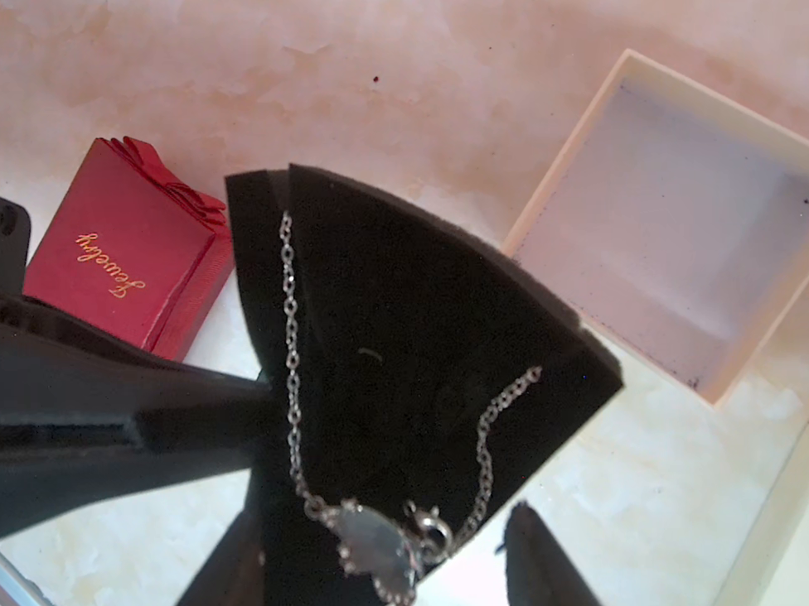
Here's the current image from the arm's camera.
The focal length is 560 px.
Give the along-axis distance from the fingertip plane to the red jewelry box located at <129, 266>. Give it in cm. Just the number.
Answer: 15
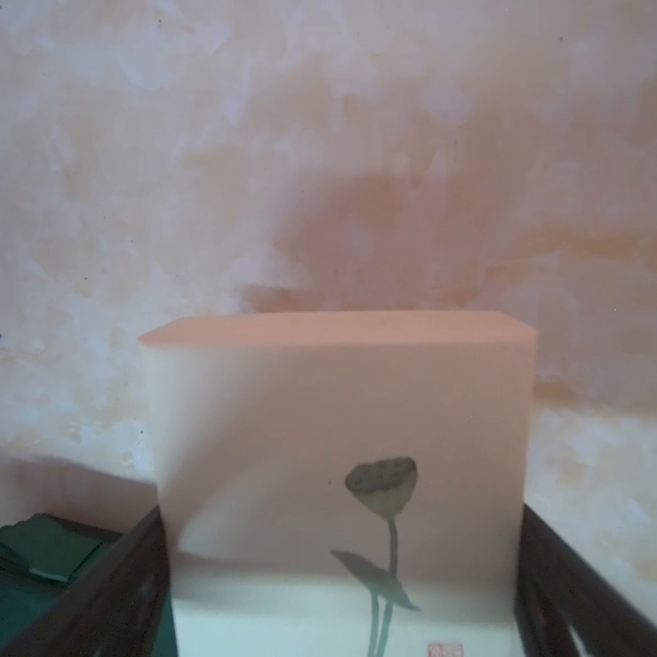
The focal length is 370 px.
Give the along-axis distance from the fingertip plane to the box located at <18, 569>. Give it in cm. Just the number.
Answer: 2
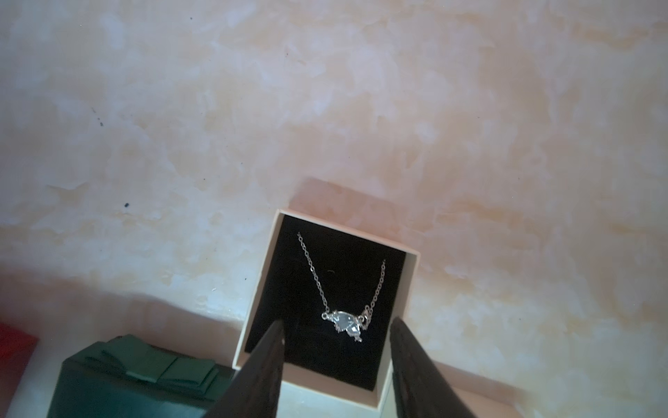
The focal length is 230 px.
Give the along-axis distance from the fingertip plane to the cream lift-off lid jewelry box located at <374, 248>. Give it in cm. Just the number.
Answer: 7
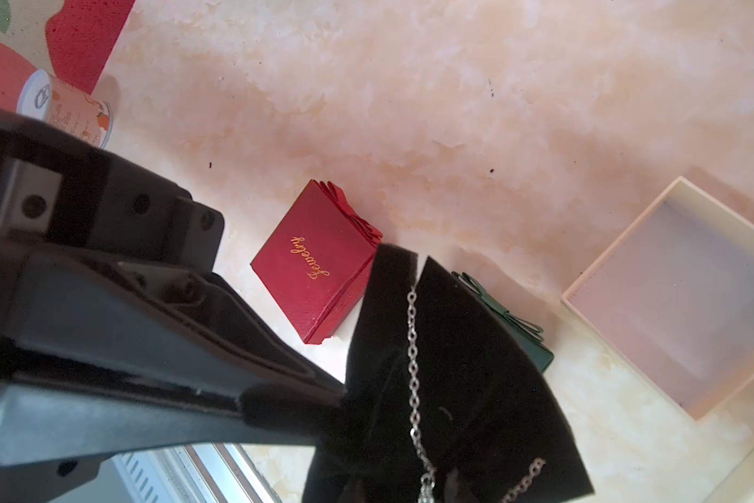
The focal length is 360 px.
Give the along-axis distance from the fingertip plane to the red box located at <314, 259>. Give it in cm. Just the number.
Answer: 19
